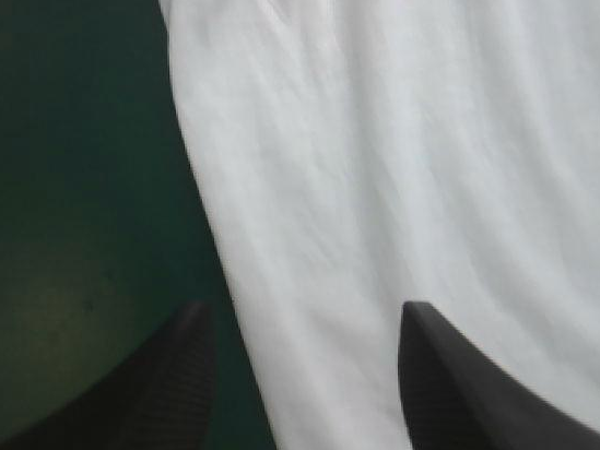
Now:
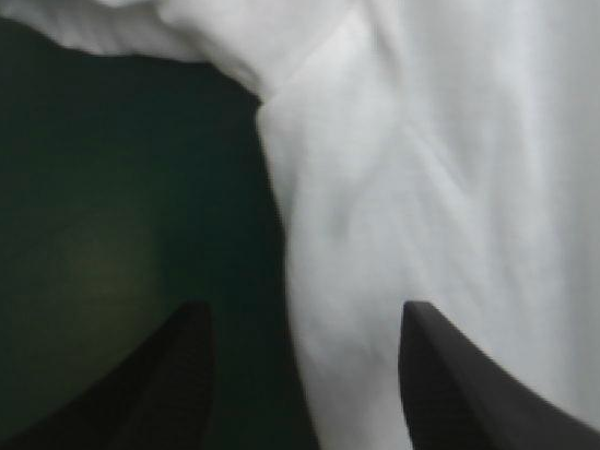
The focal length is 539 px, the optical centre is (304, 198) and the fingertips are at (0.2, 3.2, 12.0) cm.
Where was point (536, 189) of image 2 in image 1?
[326, 18]
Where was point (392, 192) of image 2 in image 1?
[239, 20]
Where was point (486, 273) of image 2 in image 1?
[302, 77]
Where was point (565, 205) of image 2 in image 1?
[345, 32]
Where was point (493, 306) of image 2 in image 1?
[308, 98]
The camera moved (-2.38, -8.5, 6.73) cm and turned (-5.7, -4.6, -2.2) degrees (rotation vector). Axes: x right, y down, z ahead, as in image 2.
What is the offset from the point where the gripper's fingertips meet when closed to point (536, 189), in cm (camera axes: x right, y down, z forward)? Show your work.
Match in image 1: (326, 18)
Lens distortion: small
Corrected for the turn = (326, 18) rotated by (5.7, 4.6, 2.2) degrees = (380, -44)
Disparity in y = -44 - 189 = -233 px
Pixels from centre = -44 - 198 = -242 px
Depth = (focal length · move down - pixels from centre · move ahead) / disparity = (539 · (-8.5) - (-242) · 6.73) / (-233) = (-4581.5 - (-1628.66)) / (-233) = -2952.84 / (-233) = 12.7 cm
Right of the camera = (x - centre x) · depth / focal length = (536 - 304) · 12.7 / 539 = 5.5 cm
Down from the camera = (y - centre y) · depth / focal length = (189 - 198) · 12.7 / 539 = -0.2 cm
From the fingertips = (right, down, depth) - fingertips = (5.5, -0.2, 12.7) - (0.2, 3.2, 12.0) = (5.3, -3.4, 0.7) cm
Between the fingers? no
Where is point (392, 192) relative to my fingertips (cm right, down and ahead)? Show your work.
Match in image 1: (239, 20)
Lens distortion: small
Corrected for the turn = (239, 20) rotated by (5.7, 4.6, 2.2) degrees = (289, -42)
Disparity in y = -42 - 192 = -234 px
Pixels from centre = -42 - 198 = -240 px
Depth = (focal length · move down - pixels from centre · move ahead) / disparity = (539 · (-8.5) - (-240) · 6.73) / (-234) = (-4581.5 - (-1615.2)) / (-234) = -2966.3 / (-234) = 12.7 cm
Right of the camera = (x - centre x) · depth / focal length = (392 - 304) · 12.7 / 539 = 2.1 cm
Down from the camera = (y - centre y) · depth / focal length = (192 - 198) · 12.7 / 539 = -0.1 cm
From the fingertips = (right, down, depth) - fingertips = (2.1, -0.1, 12.7) - (0.2, 3.2, 12.0) = (1.9, -3.3, 0.7) cm
Between the fingers? no
